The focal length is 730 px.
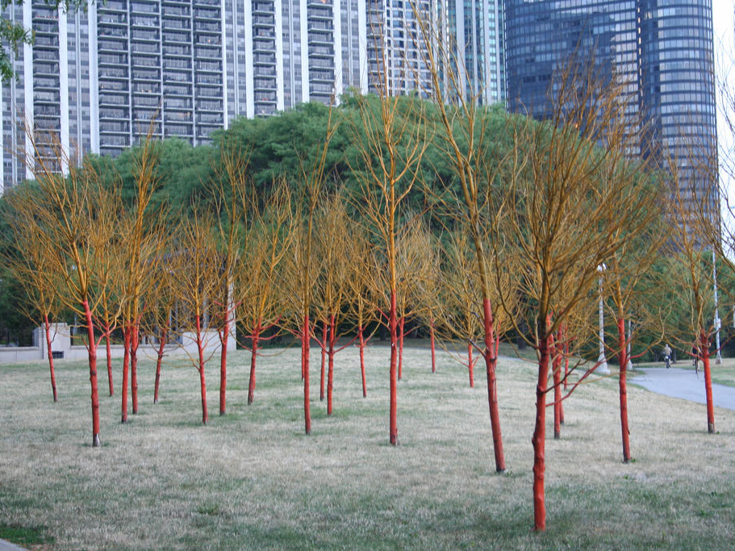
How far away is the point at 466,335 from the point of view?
39.5 feet

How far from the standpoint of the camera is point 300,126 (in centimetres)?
4252

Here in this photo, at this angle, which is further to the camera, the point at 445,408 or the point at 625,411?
the point at 445,408

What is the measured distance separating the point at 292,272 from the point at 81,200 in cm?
463

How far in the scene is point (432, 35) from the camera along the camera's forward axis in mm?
8590

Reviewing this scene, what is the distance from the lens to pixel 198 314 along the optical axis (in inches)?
557

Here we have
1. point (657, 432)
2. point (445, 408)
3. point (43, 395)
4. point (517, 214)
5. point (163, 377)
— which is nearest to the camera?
point (517, 214)

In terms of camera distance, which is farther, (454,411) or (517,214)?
(454,411)

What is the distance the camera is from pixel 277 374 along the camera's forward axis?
25329mm

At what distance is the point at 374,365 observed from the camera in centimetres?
2770

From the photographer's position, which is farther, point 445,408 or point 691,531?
point 445,408

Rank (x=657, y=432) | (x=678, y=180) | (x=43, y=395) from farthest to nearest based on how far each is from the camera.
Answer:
(x=43, y=395) → (x=657, y=432) → (x=678, y=180)

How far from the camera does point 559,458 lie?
1145cm

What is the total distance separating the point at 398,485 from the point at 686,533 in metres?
3.69

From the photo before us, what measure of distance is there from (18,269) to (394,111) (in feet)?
49.0

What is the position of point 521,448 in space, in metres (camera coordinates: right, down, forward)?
(2.62, 2.93, 12.31)

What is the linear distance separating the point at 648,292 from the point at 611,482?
2.84m

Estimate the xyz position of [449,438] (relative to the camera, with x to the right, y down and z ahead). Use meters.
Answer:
(1.51, 2.99, 13.31)

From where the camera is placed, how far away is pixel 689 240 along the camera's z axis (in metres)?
12.9

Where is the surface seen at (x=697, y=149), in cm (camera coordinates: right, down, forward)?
(510, -195, 1119)

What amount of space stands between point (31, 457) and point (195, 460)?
274cm

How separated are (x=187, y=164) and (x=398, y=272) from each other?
3987cm

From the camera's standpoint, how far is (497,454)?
10.2m
